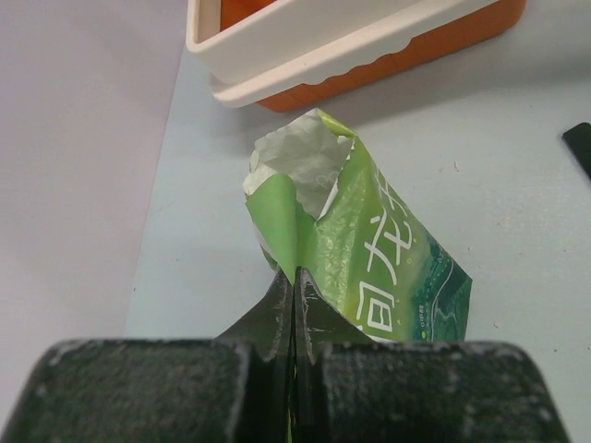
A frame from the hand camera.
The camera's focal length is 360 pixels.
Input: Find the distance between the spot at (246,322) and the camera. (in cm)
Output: 8.7 cm
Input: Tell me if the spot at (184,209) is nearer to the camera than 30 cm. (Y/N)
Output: N
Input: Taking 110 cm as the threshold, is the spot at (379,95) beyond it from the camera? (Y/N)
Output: N
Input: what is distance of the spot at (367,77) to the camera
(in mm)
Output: 455 mm
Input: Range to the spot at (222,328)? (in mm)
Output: 505 mm
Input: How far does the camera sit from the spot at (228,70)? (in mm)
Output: 440 mm
